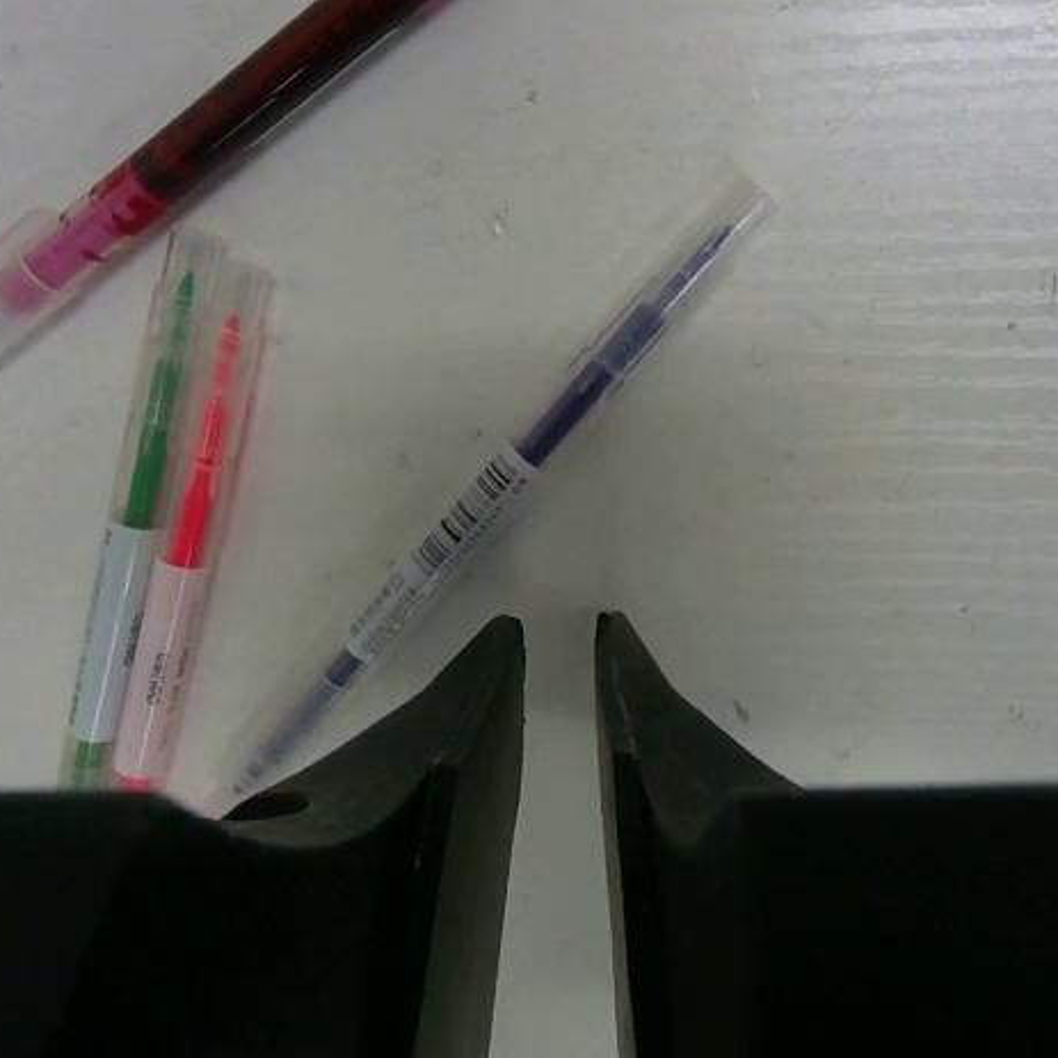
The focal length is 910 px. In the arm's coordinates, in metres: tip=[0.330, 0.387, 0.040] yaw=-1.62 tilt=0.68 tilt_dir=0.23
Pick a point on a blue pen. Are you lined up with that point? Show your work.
Blue pen: pixel (478, 515)
Where the gripper would land if lowered straight down: (571, 618)
Error right in the picture ≈ -0.015 m
Error up in the picture ≈ 0.018 m
Picture right, in the arm's axes = (cos(yaw), sin(yaw)) = (cos(-1.62), sin(-1.62)) = (-0.049, -0.999)
Picture up, in the arm's axes = (-sin(yaw), cos(yaw)) = (0.999, -0.049)
Move = error right × picture right + error up × picture up = -0.015 × (-0.049, -0.999) + 0.018 × (0.999, -0.049) = (0.019, 0.014) m
New position = tip + move = (0.330, 0.387) + (0.019, 0.014) = (0.349, 0.401) m
Distance to move = √(0.019² + 0.014²) = 0.024 m
Lined up (within 0.02 m)? 0.024 ≥ 0.02, so no
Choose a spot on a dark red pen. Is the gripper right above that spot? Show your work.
Dark red pen: pixel (51, 252)
Where the gripper would land if lowered straight down: (571, 618)
Error right in the picture ≈ -0.085 m
Error up in the picture ≈ 0.063 m
Picture right, in the arm's axes = (cos(yaw), sin(yaw)) = (cos(-1.62), sin(-1.62)) = (-0.049, -0.999)
Picture up, in the arm's axes = (-sin(yaw), cos(yaw)) = (0.999, -0.049)
Move = error right × picture right + error up × picture up = -0.085 × (-0.049, -0.999) + 0.063 × (0.999, -0.049) = (0.067, 0.082) m
New position = tip + move = (0.330, 0.387) + (0.067, 0.082) = (0.397, 0.469) m
Distance to move = √(0.067² + 0.082²) = 0.106 m
Lined up (within 0.02 m)? 0.106 ≥ 0.02, so no
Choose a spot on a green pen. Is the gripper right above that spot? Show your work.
Green pen: pixel (193, 257)
Where the gripper would land if lowered straight down: (571, 618)
Error right in the picture ≈ -0.062 m
Error up in the picture ≈ 0.061 m
Picture right, in the arm's axes = (cos(yaw), sin(yaw)) = (cos(-1.62), sin(-1.62)) = (-0.049, -0.999)
Picture up, in the arm's axes = (-sin(yaw), cos(yaw)) = (0.999, -0.049)
Move = error right × picture right + error up × picture up = -0.062 × (-0.049, -0.999) + 0.061 × (0.999, -0.049) = (0.064, 0.059) m
New position = tip + move = (0.330, 0.387) + (0.064, 0.059) = (0.394, 0.446) m
Distance to move = √(0.064² + 0.059²) = 0.087 m
Lined up (within 0.02 m)? 0.087 ≥ 0.02, so no
